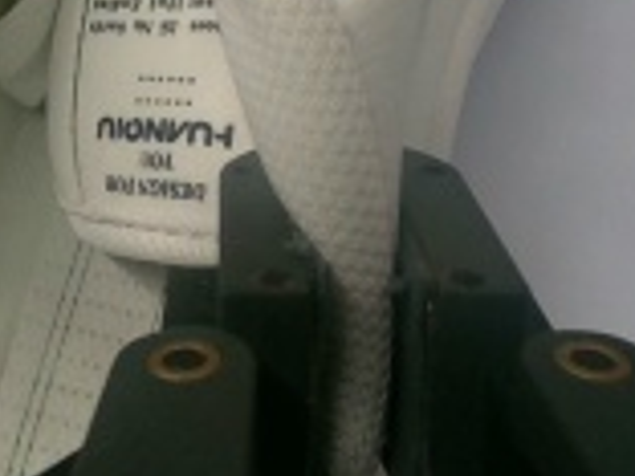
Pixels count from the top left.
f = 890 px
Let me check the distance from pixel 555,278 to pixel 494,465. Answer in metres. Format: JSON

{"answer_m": 0.121}

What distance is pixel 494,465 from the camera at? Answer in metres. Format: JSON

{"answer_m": 0.078}

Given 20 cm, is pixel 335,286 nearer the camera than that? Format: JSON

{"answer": true}

